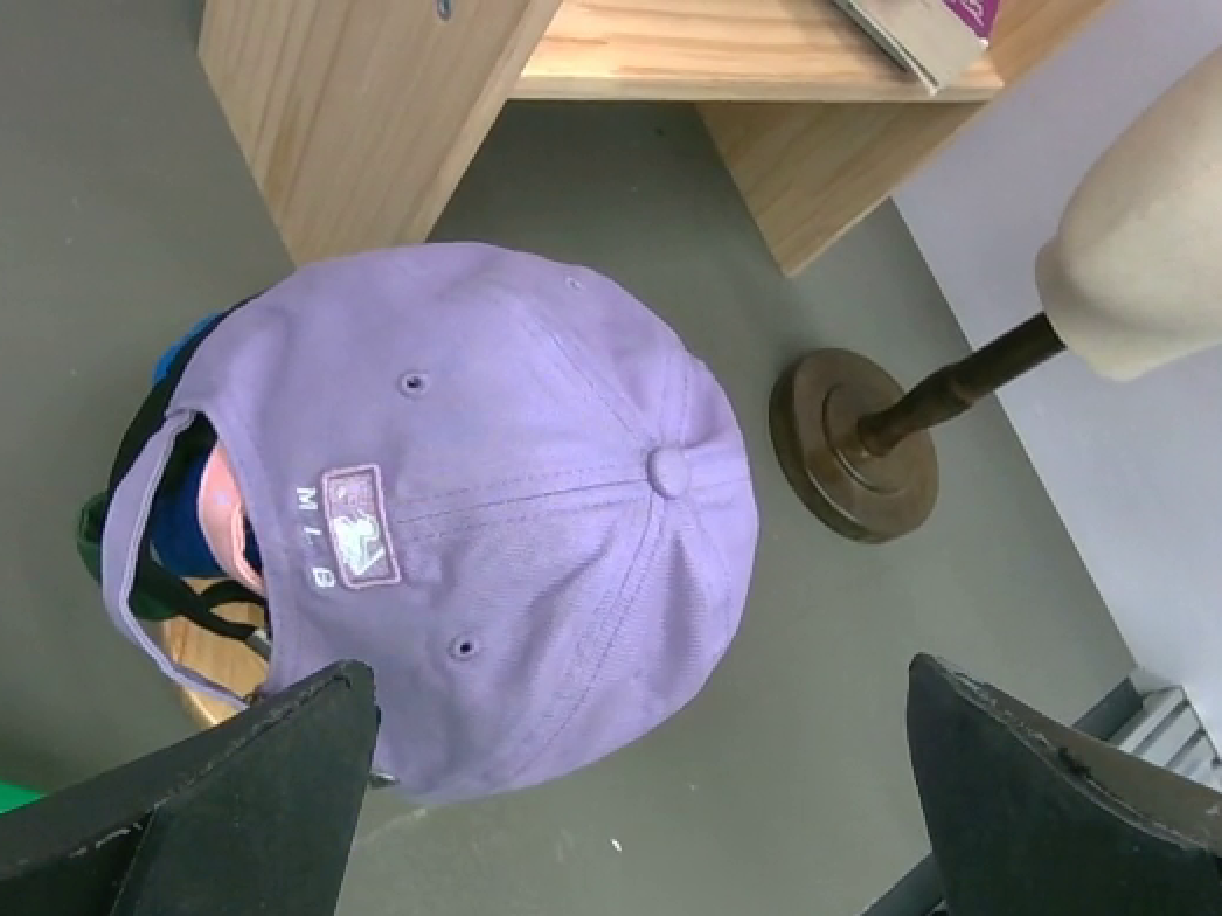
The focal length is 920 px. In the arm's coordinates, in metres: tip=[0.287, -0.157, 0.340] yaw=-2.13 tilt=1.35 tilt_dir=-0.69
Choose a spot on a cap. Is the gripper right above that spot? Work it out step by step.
Cap: at (491, 468)
Going straight down, the gripper lands at: (275, 875)
Error right in the image ≈ -0.004 m
Error up in the image ≈ 0.074 m
Image right, in the arm's axes = (cos(yaw), sin(yaw)) = (cos(-2.13), sin(-2.13)) = (-0.531, -0.848)
Image up, in the arm's axes = (-sin(yaw), cos(yaw)) = (0.848, -0.531)
Move = error right × image right + error up × image up = -0.004 × (-0.531, -0.848) + 0.074 × (0.848, -0.531) = (0.065, -0.036) m
New position = tip + move = (0.287, -0.157) + (0.065, -0.036) = (0.352, -0.193) m
Distance to move = √(0.065² + (-0.036)²) = 0.074 m
Lined up (within 0.02 m)? 0.074 ≥ 0.02, so no
